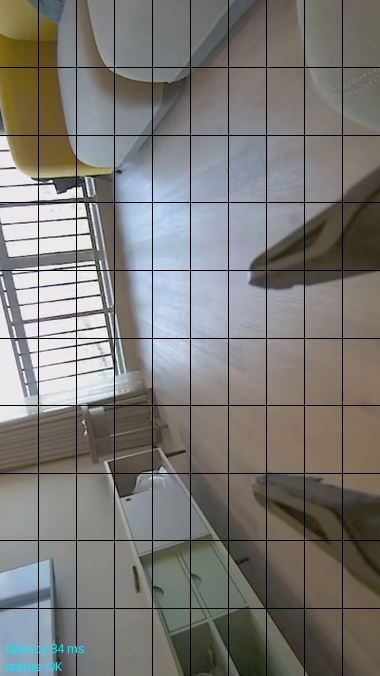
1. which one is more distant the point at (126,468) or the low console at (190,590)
The point at (126,468)
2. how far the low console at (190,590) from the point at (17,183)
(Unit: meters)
2.86 m
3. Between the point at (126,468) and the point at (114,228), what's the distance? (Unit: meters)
1.73 m
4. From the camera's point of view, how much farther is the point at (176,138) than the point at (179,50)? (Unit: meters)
0.56 m
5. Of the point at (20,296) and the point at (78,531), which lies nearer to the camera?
The point at (78,531)
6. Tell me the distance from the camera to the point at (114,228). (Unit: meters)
3.36 m
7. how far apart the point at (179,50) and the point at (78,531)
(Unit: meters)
2.24 m
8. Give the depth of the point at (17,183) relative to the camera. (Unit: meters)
3.27 m
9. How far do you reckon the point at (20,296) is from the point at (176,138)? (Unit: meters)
2.01 m
